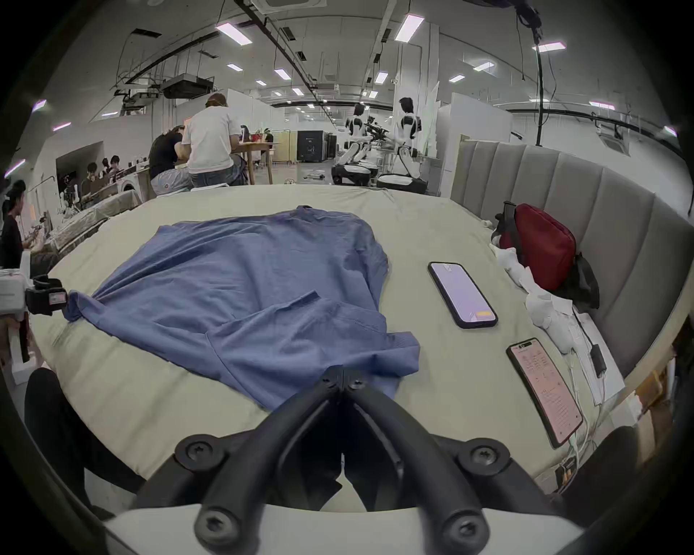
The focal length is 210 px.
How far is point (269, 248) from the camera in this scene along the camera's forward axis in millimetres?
373

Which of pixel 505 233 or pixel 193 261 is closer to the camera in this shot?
pixel 193 261

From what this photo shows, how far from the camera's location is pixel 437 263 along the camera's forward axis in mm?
378

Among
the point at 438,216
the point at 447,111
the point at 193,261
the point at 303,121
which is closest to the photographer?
the point at 193,261

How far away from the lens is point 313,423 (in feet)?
0.215

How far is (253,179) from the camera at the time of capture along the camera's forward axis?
5.507ft

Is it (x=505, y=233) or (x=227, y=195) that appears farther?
(x=227, y=195)

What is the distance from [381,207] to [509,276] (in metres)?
0.474

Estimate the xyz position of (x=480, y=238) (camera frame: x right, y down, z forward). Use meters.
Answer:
(0.400, -0.118, 0.525)

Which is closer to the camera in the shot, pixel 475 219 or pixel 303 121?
pixel 475 219

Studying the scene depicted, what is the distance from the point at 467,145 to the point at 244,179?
1.842 meters

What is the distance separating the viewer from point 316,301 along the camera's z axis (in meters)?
0.264

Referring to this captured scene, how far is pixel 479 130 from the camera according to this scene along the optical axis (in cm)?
198.0

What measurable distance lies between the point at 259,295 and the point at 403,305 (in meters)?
0.207

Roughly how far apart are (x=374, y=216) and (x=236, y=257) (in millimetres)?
408

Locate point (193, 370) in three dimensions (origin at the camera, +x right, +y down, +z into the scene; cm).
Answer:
(-16.7, 10.0, 16.7)

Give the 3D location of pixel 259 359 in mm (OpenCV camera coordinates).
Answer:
(-85, 79, 177)

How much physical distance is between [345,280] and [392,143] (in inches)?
117.79

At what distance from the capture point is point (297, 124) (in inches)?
230.19

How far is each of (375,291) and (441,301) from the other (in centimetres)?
10.6

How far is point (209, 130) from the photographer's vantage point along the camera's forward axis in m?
0.981

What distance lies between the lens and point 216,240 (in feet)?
1.246

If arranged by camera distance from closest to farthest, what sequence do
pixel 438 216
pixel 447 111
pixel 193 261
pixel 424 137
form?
1. pixel 193 261
2. pixel 438 216
3. pixel 447 111
4. pixel 424 137
